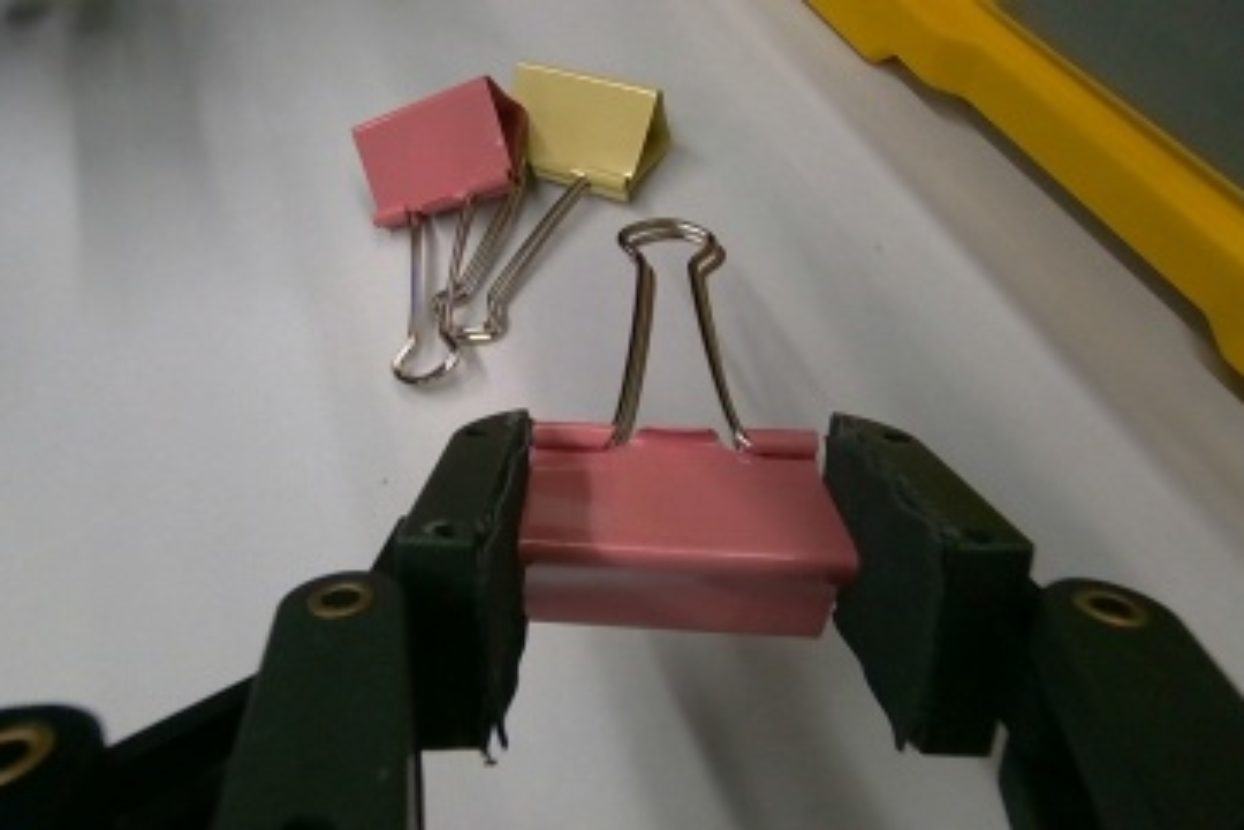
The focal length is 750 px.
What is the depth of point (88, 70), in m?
0.264
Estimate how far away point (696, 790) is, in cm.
12.9
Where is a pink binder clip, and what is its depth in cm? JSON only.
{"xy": [682, 534], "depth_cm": 7.8}
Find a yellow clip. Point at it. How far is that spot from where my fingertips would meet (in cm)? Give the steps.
Where the fingertips would meet: at (662, 459), depth ≈ 11.2 cm
Yellow clip: at (596, 115), depth ≈ 18.4 cm
Forward = object depth - fingertip depth = 18.4 - 11.2 = 7.2 cm
Right of the fingertips ≈ -1.0 cm
Down from the fingertips ≈ -8.0 cm
Straight-line distance = sqrt(forward^2 + right^2 + down^2) = sqrt(7.2^2 + (-1.0)^2 + (-8.0)^2) = 10.8 cm
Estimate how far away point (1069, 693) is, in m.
0.057
